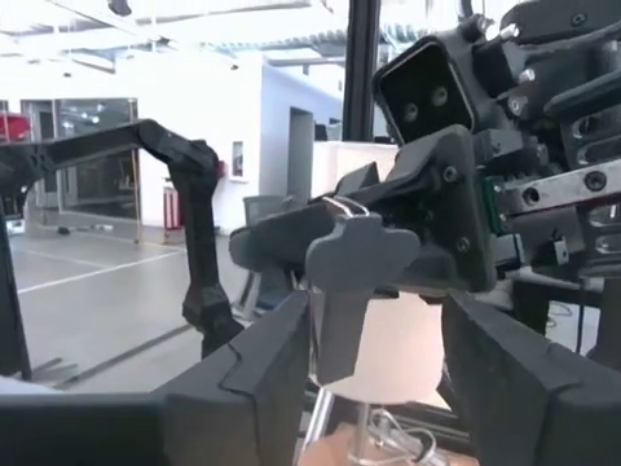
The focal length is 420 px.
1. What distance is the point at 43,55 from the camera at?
517.1 cm
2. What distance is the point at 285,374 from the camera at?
7.5 cm
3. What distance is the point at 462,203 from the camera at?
14.1 cm
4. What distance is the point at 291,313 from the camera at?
8.9 cm
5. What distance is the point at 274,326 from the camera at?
8.2 cm
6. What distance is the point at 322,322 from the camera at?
11.4 cm
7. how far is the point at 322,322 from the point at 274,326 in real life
3.4 cm
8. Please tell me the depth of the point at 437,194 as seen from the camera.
14.9 cm
